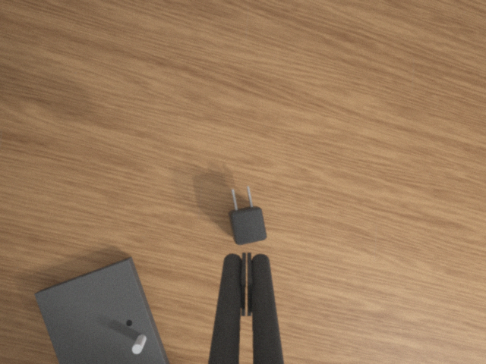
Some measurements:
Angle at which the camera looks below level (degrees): 83°
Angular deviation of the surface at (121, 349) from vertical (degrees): 90°
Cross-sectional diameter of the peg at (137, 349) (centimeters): 0.7 centimetres
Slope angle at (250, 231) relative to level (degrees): 0°
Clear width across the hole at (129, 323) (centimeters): 0.5 centimetres
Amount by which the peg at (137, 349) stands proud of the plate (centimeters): 1.5 centimetres
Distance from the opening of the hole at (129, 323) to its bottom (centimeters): 0.4 centimetres
